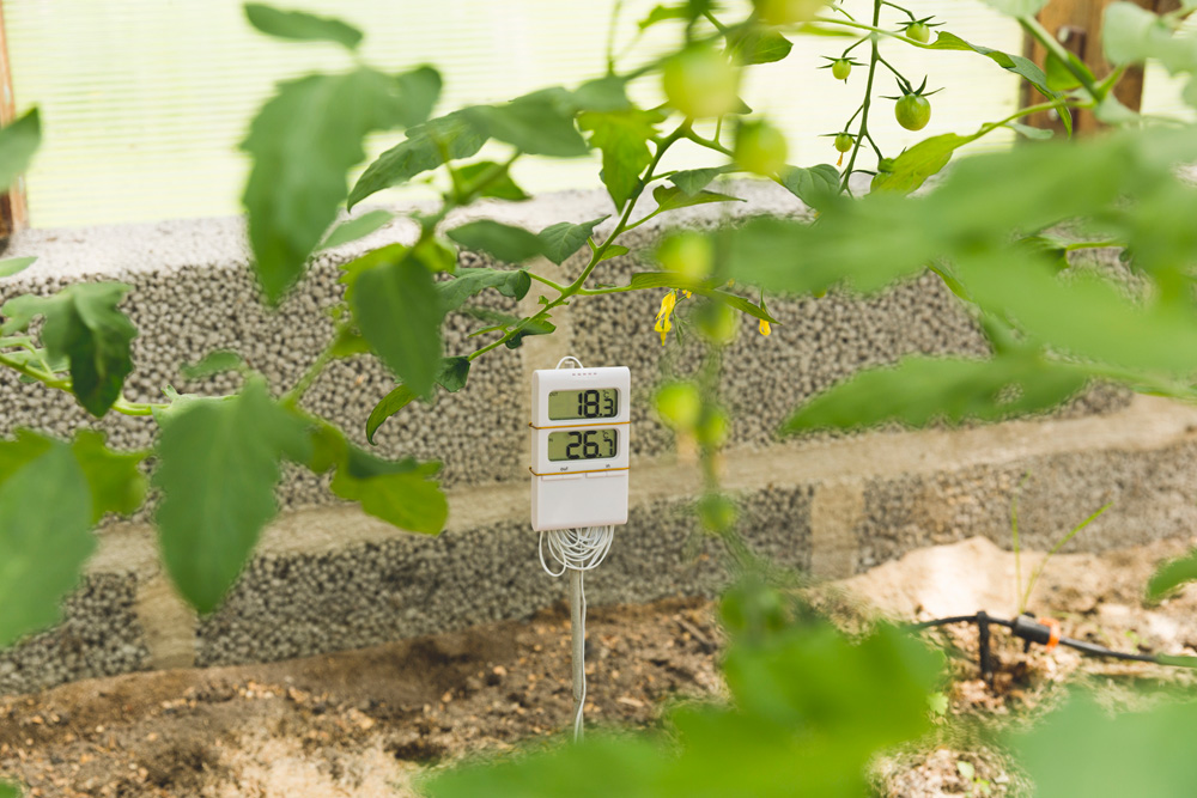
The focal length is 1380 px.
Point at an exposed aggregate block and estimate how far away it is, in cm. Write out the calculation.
Pixel: (474, 578)
Opposite edges: (201, 626), (804, 525)
Span in the image = √((804 - 201)² + (626 - 525)²) = 611 px
Physical span ≈ 48.6 cm
Depth = focal length · physical span / span in the image = 1380 · 48.6 / 611 = 109.8 cm
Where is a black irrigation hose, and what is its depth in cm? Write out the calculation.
Pixel: (1039, 637)
Opposite edges: (912, 625), (1192, 663)
Span in the image = √((1192 - 912)² + (663 - 625)²) = 283 px
Physical span ≈ 22.0 cm
Depth = focal length · physical span / span in the image = 1380 · 22.0 / 283 = 107.3 cm
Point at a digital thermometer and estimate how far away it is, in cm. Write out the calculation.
Pixel: (579, 446)
Opposite edges: (575, 527), (584, 369)
Span in the image = √((584 - 575)² + (527 - 369)²) = 158 px
Physical span ≈ 10.9 cm
Depth = focal length · physical span / span in the image = 1380 · 10.9 / 158 = 95.2 cm
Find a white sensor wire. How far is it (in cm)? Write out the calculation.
Pixel: (576, 560)
Opposite edges: (572, 355), (579, 739)
Span in the image = √((579 - 572)² + (739 - 355)²) = 384 px
Physical span ≈ 27.1 cm
Depth = focal length · physical span / span in the image = 1380 · 27.1 / 384 = 97.4 cm
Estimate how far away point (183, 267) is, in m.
0.996
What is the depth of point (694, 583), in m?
1.163
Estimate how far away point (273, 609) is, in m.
1.058
